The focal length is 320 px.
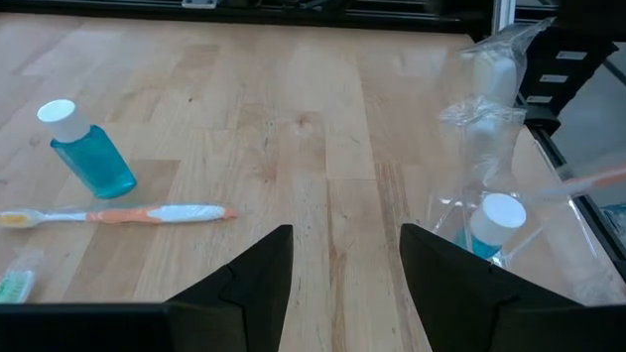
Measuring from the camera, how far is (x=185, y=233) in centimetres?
26.0

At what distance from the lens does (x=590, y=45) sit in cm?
50.1

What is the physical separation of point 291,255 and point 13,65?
49.6 cm

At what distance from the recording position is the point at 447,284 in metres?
0.074

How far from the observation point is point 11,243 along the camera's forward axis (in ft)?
0.813

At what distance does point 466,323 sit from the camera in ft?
0.219

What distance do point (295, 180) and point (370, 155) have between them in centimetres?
8.3

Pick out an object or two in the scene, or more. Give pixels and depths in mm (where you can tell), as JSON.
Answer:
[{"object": "loose tube", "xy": [84, 154], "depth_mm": 237}, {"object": "orange-white brush", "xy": [125, 214], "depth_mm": 264}, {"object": "pouch", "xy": [491, 176]}]

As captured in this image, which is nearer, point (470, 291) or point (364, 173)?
point (470, 291)

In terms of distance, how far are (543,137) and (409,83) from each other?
16.4 cm

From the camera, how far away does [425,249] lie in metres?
0.085

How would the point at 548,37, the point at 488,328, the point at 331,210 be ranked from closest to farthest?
1. the point at 488,328
2. the point at 331,210
3. the point at 548,37

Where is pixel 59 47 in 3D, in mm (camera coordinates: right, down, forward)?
(-341, -173, 430)

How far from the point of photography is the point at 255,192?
289mm

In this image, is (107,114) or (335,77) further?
(335,77)

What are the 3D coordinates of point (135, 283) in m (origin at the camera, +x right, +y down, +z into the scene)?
(-0.129, 0.078, 0.232)

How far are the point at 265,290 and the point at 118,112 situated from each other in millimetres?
360

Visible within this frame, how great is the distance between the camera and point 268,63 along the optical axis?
1.398 feet
